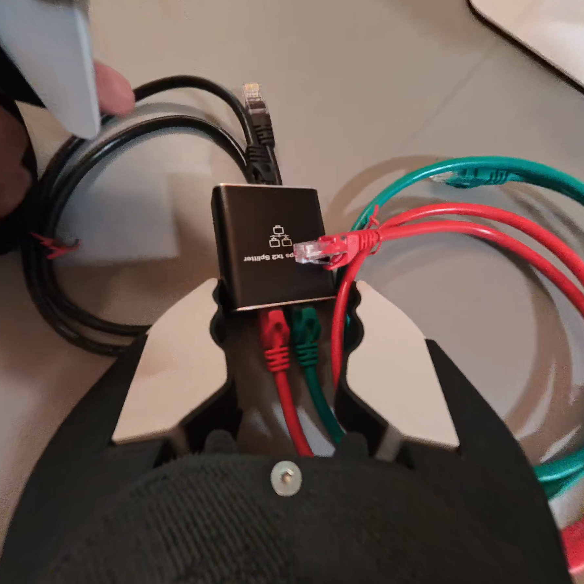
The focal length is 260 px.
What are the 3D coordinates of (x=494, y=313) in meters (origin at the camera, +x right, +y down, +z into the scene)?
(0.111, 0.012, 0.147)

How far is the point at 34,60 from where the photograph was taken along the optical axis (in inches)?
3.40

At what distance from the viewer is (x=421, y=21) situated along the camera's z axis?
0.19 m

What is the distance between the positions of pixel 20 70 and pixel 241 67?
12.7cm

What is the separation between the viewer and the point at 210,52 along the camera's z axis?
179mm

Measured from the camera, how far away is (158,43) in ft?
0.59

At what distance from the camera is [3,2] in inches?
3.01

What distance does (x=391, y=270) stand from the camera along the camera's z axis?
15.1cm

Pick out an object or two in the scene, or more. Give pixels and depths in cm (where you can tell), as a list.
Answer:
- red cord plug (275, 332)
- black switch (269, 244): 12.1 cm
- green cord plug (305, 336)
- loose red plug (317, 251): 11.9 cm
- black cable coil (57, 290)

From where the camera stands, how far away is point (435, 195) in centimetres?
16.1

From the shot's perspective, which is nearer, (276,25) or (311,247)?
(311,247)

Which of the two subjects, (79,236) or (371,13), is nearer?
(79,236)

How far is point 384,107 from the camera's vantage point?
17.4 cm

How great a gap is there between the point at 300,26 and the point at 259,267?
0.19 m

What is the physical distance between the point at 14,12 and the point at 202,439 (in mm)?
134

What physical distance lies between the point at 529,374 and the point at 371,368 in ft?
0.39

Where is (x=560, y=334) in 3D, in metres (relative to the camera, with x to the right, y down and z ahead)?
(0.145, 0.024, 0.145)

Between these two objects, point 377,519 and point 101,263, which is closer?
point 377,519
